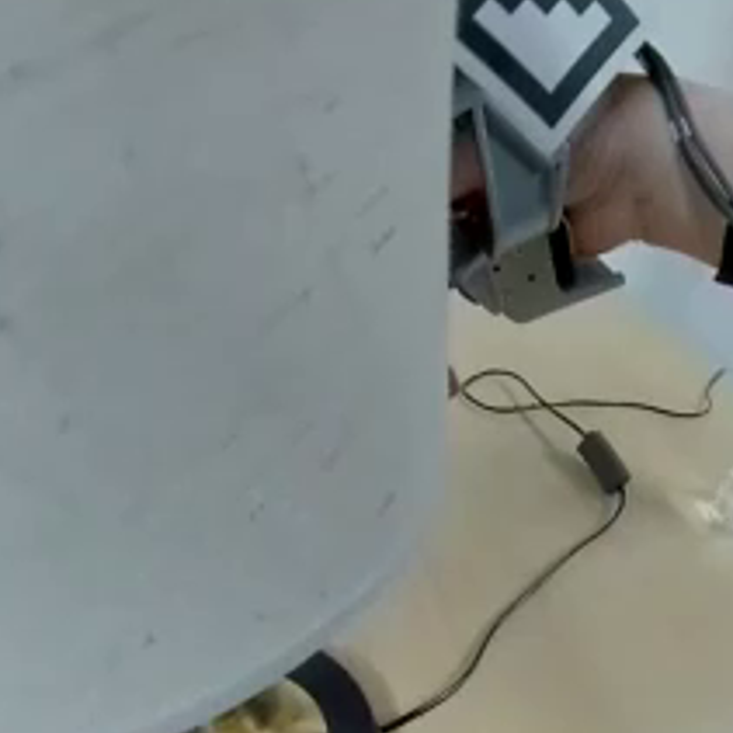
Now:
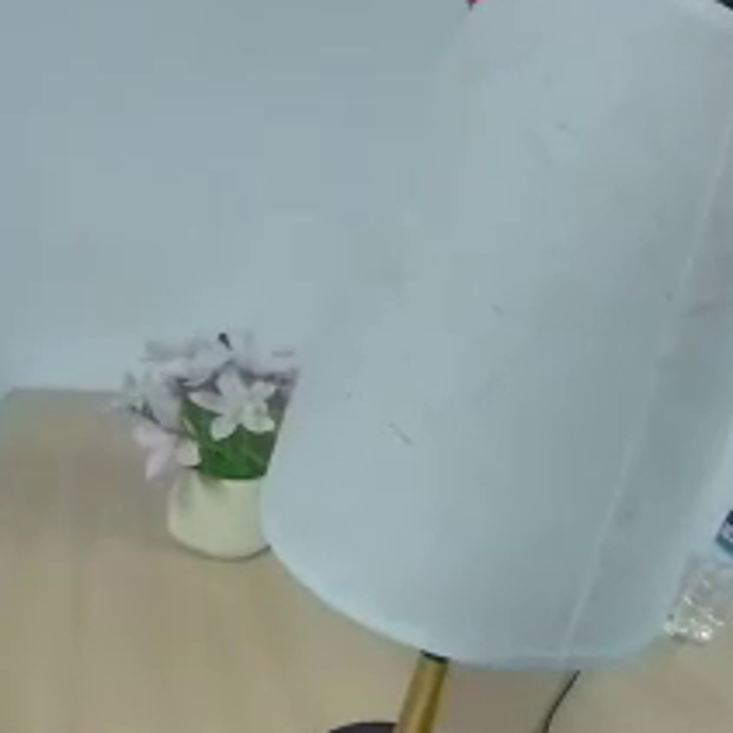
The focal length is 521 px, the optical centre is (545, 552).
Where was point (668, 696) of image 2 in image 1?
[678, 605]
